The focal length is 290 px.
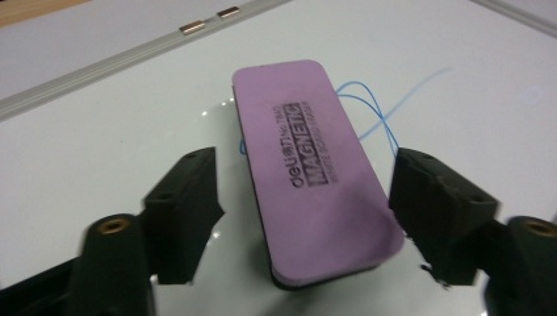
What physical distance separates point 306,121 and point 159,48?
5.34 inches

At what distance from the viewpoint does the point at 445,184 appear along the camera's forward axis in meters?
0.073

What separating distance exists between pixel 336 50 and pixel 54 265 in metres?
0.207

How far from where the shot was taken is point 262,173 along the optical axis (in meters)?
0.118

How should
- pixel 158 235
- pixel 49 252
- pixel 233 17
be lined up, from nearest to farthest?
pixel 158 235 → pixel 49 252 → pixel 233 17

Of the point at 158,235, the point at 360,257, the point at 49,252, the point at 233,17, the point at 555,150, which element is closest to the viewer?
the point at 158,235

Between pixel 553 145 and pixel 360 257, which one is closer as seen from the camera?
pixel 360 257

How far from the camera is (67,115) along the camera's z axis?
6.64 inches

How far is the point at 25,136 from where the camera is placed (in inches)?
6.27

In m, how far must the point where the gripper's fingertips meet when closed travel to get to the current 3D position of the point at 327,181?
0.011

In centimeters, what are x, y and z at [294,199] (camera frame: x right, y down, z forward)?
(0.6, 1.6, 11.1)

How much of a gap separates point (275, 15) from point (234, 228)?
0.181m

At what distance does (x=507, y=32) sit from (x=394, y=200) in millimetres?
232

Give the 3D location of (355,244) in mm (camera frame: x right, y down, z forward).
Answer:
(28, 31, 103)

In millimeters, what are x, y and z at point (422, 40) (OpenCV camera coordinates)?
(112, -92, 220)

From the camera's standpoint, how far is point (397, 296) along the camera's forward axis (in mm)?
118

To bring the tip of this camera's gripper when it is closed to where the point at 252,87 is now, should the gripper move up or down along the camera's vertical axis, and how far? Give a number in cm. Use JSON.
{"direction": "up", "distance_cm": 4.4}

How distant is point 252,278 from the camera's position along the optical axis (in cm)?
12.1

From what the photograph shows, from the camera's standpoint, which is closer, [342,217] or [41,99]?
[342,217]

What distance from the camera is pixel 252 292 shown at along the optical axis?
118mm

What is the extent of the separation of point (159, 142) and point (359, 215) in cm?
11.6

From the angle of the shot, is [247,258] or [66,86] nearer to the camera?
[247,258]

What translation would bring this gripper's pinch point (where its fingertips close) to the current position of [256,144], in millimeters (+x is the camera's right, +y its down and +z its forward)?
(-19, -14, 13)

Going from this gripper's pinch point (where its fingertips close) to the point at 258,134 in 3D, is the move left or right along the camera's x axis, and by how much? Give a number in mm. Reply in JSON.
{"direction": "left", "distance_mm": 19}

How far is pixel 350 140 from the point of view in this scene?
0.130 meters

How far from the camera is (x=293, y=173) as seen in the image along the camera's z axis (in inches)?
4.65

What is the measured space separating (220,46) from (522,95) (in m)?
0.210
